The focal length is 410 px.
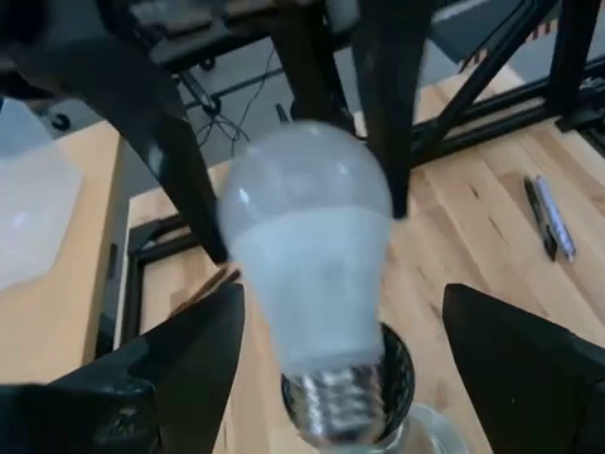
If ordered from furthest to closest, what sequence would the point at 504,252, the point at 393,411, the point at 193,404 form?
the point at 504,252 > the point at 393,411 > the point at 193,404

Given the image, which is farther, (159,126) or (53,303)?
(53,303)

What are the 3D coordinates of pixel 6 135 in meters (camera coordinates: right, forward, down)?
(-0.484, 0.678, -0.150)

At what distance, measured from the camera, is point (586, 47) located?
0.543m

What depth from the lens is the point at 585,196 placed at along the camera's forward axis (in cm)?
53.8

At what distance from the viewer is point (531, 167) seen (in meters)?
0.591

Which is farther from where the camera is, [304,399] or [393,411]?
[393,411]

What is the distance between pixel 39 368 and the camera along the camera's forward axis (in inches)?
24.23

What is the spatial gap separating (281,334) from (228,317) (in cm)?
3.2

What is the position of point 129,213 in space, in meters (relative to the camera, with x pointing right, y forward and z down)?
(-0.329, 0.785, -0.025)

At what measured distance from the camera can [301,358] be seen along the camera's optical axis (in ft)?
0.369

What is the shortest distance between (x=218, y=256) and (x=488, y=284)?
457mm

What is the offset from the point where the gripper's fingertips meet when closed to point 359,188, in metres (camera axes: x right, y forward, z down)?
(0.004, 0.010, -0.031)

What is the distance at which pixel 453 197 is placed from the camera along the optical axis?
1.967 feet

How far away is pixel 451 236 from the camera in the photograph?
22.08 inches

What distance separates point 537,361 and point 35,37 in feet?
0.456

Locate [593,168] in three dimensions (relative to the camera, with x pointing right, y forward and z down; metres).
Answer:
(0.410, 0.560, -0.083)

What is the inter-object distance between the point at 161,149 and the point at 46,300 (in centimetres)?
71.4

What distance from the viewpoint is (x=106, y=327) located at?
2.154ft

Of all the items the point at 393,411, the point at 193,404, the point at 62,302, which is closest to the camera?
the point at 193,404

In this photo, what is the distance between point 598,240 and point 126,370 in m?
0.591

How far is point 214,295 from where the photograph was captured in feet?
0.313

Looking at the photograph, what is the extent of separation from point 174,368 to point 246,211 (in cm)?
6.3

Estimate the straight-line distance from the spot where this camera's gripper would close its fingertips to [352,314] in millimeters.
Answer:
7

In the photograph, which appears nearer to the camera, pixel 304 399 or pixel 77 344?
pixel 304 399

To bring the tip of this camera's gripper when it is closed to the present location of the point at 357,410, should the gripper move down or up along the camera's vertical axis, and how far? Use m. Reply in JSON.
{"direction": "down", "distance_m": 0.030}

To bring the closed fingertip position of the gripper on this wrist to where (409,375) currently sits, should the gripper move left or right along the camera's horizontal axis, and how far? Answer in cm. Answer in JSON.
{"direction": "right", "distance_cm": 3.0}
